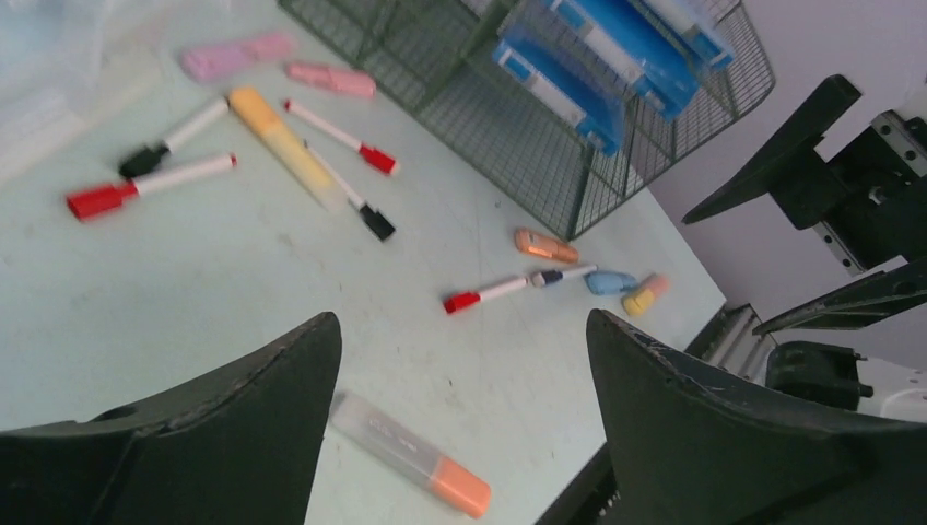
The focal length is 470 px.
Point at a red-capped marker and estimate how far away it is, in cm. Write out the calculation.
Location: (94, 201)
Edges: (70, 209), (236, 161)
Apparent span = sqrt((236 - 70)^2 + (209 - 161)^2) = 173 px
Actual span ≈ 10.4 cm
Distance from the camera = focal length * actual span / apparent span = 470 * 10.4 / 173 = 28.3 cm
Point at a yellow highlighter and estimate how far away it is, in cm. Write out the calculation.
Location: (249, 104)
Edges: (235, 89), (340, 207)
Apparent span = sqrt((340 - 235)^2 + (207 - 89)^2) = 158 px
Actual span ≈ 11.9 cm
Distance from the camera = focal length * actual span / apparent span = 470 * 11.9 / 158 = 35.4 cm
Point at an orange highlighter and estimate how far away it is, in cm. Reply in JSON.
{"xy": [403, 451], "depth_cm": 29.7}
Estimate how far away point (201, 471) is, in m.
0.073
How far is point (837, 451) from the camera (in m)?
0.049
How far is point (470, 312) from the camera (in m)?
0.409
